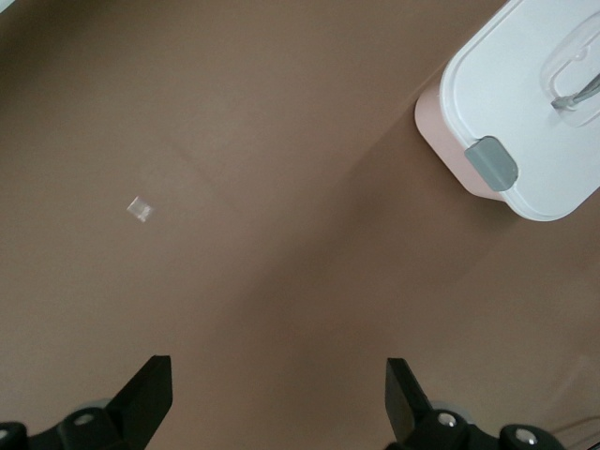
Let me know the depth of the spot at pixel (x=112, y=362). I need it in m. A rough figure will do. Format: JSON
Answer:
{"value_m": 0.54}
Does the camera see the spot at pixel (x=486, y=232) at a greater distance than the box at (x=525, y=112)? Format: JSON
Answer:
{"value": true}
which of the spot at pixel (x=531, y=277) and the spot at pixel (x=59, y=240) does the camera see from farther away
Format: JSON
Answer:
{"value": "spot at pixel (x=531, y=277)"}
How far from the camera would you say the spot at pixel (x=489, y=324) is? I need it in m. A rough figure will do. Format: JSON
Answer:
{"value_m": 0.59}
